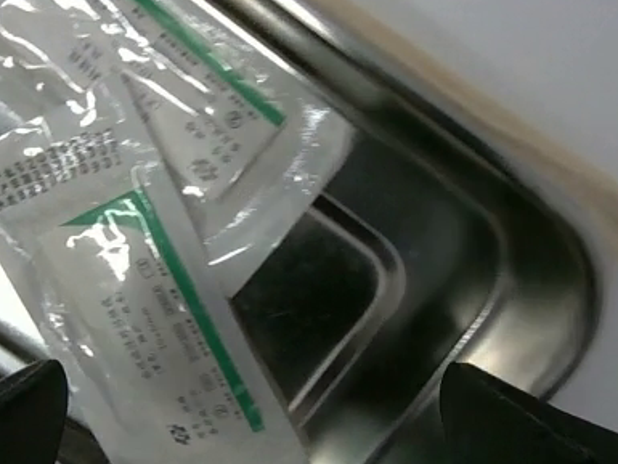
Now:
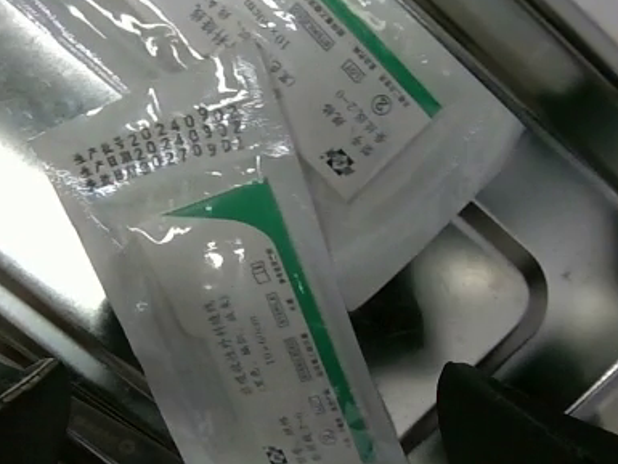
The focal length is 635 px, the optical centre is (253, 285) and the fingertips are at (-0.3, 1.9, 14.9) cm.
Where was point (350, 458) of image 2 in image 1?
[243, 429]
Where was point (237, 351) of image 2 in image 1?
[134, 340]
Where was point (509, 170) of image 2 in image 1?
[350, 166]
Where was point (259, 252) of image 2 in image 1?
[142, 251]
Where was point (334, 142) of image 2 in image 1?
[198, 153]
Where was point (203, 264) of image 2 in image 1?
[97, 265]
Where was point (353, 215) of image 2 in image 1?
[222, 214]
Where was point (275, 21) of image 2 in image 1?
[138, 57]
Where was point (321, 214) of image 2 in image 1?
[193, 214]
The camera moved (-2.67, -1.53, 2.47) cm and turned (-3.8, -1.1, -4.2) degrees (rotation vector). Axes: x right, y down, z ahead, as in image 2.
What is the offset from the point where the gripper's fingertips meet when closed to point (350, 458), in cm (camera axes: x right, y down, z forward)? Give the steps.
Same point in image 1: (243, 429)
Lens distortion: small
Without the rotation = (243, 429) rotated by (3.8, 1.1, 4.2) degrees = (246, 385)
Disparity in x = 246 - 350 = -104 px
Pixels from centre = 246 - 253 = -7 px
Depth = (focal length * move right - pixels from centre * move ahead) / disparity = (635 * (-2.67) - (-7) * 2.47) / (-104) = (-1695.45 - (-17.29)) / (-104) = -1678.16 / (-104) = 16.1 cm
Right of the camera = (x - centre x) * depth / focal length = (350 - 253) * 16.1 / 635 = 2.5 cm
Down from the camera = (y - centre y) * depth / focal length = (458 - 285) * 16.1 / 635 = 4.4 cm
Offset = (right, down, depth) - fingertips = (2.5, 4.4, 16.1) - (-0.3, 1.9, 14.9) = (2.8, 2.5, 1.2) cm
Between the fingers? no
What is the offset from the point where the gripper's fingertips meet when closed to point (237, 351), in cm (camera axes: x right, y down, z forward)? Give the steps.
Same point in image 1: (134, 340)
Lens distortion: small
Without the rotation = (134, 340) rotated by (3.8, 1.1, 4.2) degrees = (145, 289)
Disparity in x = 145 - 237 = -92 px
Pixels from centre = 145 - 253 = -108 px
Depth = (focal length * move right - pixels from centre * move ahead) / disparity = (635 * (-2.67) - (-108) * 2.47) / (-92) = (-1695.45 - (-266.76)) / (-92) = -1428.69 / (-92) = 15.5 cm
Right of the camera = (x - centre x) * depth / focal length = (237 - 253) * 15.5 / 635 = -0.4 cm
Down from the camera = (y - centre y) * depth / focal length = (351 - 285) * 15.5 / 635 = 1.6 cm
Offset = (right, down, depth) - fingertips = (-0.4, 1.6, 15.5) - (-0.3, 1.9, 14.9) = (-0.1, -0.3, 0.6) cm
Between the fingers? maybe
